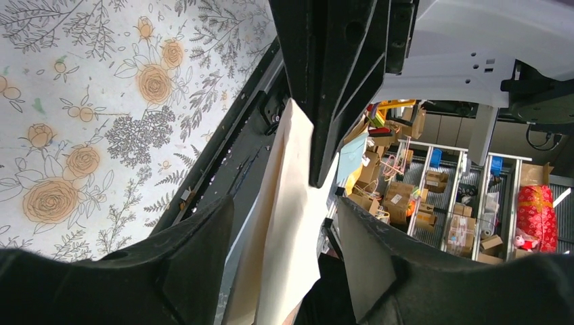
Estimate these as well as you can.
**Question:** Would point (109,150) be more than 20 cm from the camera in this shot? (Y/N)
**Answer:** Y.

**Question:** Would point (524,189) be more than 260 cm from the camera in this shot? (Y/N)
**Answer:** Y.

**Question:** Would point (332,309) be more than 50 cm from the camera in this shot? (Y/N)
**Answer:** Y.

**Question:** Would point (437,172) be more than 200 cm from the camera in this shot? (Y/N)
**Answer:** Y.

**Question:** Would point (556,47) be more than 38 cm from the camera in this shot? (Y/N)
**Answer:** N.

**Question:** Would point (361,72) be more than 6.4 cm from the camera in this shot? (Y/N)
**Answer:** Y.

